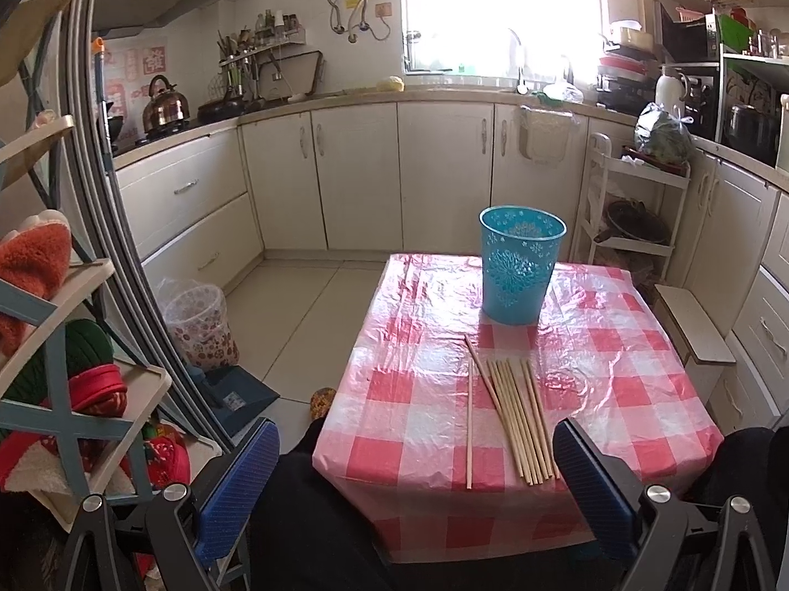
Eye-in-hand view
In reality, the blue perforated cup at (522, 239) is 11 centimeters wide.
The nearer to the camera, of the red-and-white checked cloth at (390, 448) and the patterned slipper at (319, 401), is the red-and-white checked cloth.
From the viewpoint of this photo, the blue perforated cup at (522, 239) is 42 centimeters away.
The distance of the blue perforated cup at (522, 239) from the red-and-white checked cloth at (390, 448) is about 31 centimeters.
